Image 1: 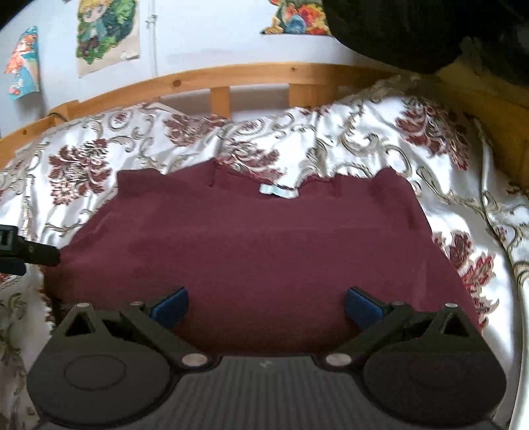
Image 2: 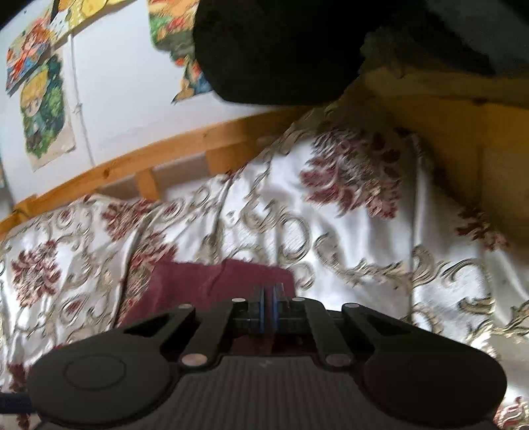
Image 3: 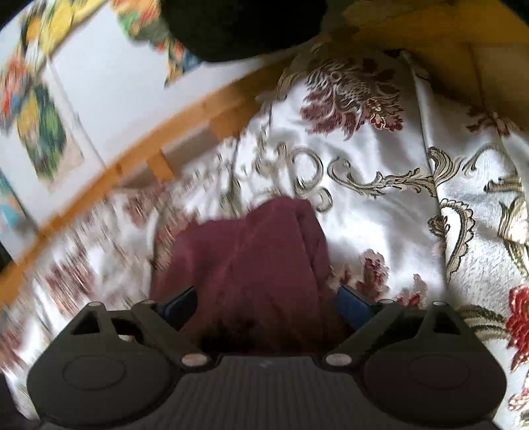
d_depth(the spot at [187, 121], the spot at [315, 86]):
7.8 in
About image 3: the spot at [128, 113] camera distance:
21.2 in
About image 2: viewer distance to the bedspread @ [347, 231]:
10.3 in
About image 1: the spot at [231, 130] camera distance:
19.5 in
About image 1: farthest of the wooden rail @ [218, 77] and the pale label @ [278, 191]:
The wooden rail
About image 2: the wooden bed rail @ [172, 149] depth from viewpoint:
20.3 in
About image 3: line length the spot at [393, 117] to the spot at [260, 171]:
7.8 in
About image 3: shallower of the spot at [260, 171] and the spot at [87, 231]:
The spot at [260, 171]
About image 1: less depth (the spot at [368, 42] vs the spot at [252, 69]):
The spot at [368, 42]
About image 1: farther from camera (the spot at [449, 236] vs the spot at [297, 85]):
The spot at [297, 85]
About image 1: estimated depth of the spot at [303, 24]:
18.2 in
